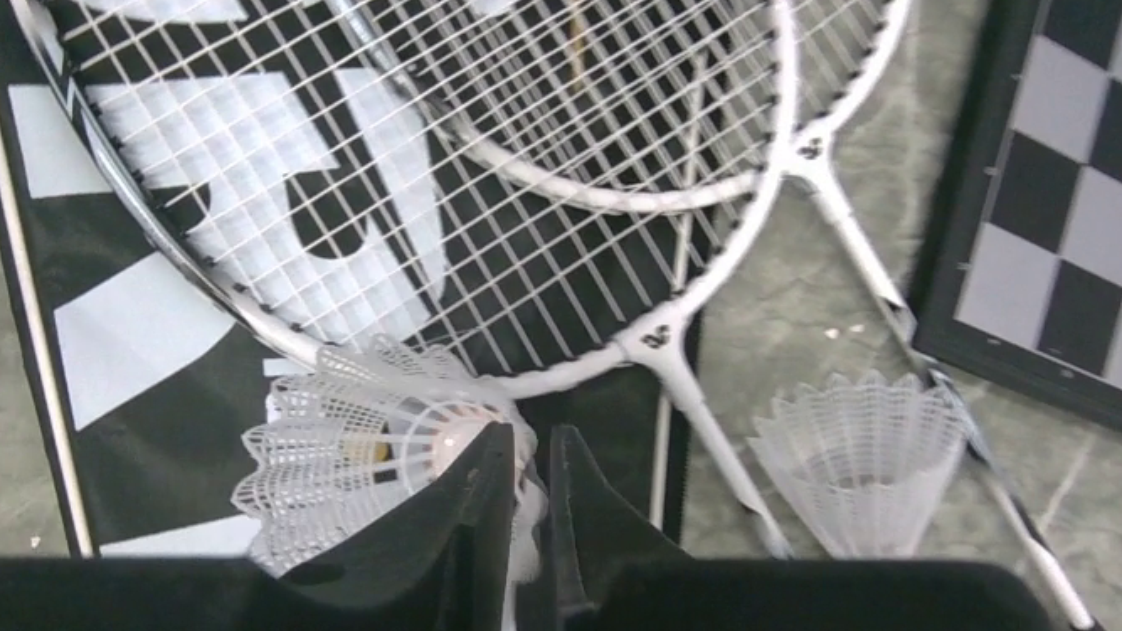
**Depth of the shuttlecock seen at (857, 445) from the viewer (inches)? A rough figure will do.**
10 inches

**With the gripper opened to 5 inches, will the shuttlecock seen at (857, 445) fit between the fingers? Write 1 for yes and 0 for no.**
1

